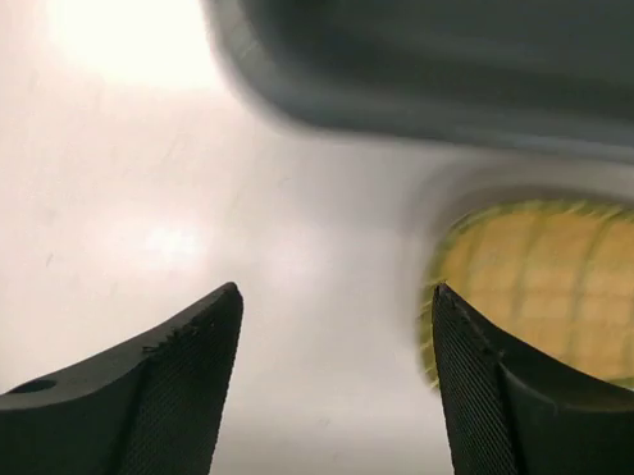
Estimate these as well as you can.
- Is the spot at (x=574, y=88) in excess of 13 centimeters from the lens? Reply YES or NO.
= YES.
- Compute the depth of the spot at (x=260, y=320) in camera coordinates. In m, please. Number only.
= 0.385
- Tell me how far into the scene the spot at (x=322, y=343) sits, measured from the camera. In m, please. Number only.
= 0.393
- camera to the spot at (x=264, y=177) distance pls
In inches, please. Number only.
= 13.5
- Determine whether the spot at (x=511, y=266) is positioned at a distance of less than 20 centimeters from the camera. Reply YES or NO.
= NO.
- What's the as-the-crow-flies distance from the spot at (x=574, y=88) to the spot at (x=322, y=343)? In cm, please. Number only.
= 25.3
